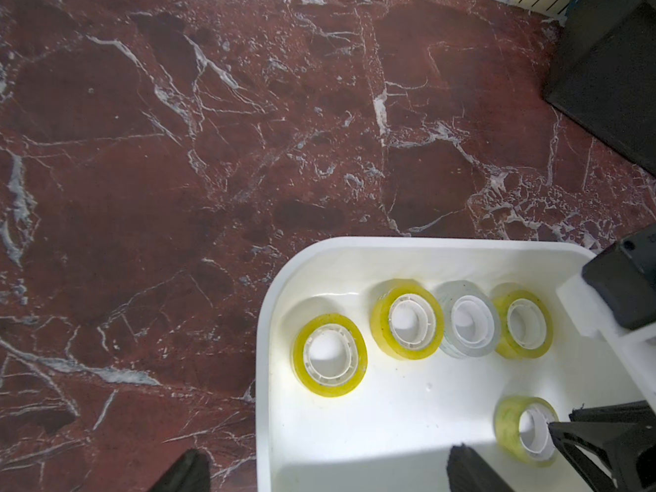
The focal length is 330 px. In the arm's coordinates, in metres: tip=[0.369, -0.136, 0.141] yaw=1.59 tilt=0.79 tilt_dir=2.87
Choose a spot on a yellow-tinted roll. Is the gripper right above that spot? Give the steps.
Yellow-tinted roll: at (524, 315)
Going straight down, the gripper lands at: (272, 415)
Error right in the picture ≈ 0.192 m
Error up in the picture ≈ 0.063 m
Picture right, in the arm's axes = (cos(yaw), sin(yaw)) = (cos(1.59), sin(1.59)) = (-0.019, 1.000)
Picture up, in the arm's axes = (-sin(yaw), cos(yaw)) = (-1.000, -0.019)
Move = error right × picture right + error up × picture up = 0.192 × (-0.019, 1.000) + 0.063 × (-1.000, -0.019) = (-0.067, 0.191) m
Target = tip + move = (0.369, -0.136) + (-0.067, 0.191) = (0.302, 0.055) m
Distance to move = √((-0.067)² + 0.191²) = 0.202 m
Lined up (within 0.02 m)? 0.202 ≥ 0.02, so no
